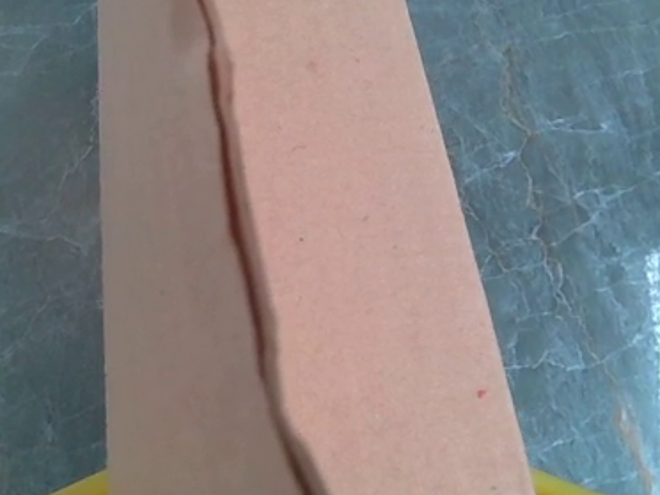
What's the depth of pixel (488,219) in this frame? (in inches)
7.9 inches

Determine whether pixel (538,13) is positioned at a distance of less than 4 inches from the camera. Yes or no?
No

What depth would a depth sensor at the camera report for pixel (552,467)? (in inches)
7.0 inches

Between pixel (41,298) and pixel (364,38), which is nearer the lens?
Pixel (364,38)

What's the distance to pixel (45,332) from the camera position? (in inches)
7.3 inches

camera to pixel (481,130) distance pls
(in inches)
8.3 inches

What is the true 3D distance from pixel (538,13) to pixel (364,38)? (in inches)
6.8 inches

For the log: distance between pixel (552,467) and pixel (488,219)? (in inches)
2.7 inches

